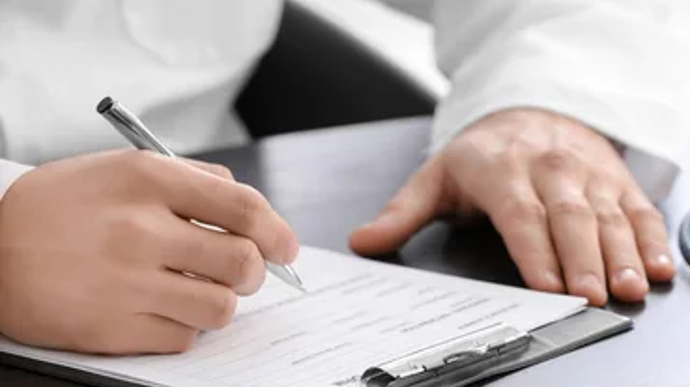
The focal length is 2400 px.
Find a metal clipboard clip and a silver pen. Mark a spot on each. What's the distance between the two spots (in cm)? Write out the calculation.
Metal clipboard clip: at (447, 359), depth ≈ 112.0 cm
Silver pen: at (158, 146), depth ≈ 119.6 cm
Offset across the image ≈ 17.9 cm
Depth offset = 119.6 - 112.0 = 7.6 cm
Distance = √(offset across the image² + depth offset²) = √(17.9² + 7.6²) = 19.4 cm
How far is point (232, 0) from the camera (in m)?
1.614
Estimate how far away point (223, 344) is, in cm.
115.9
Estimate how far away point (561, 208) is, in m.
1.289
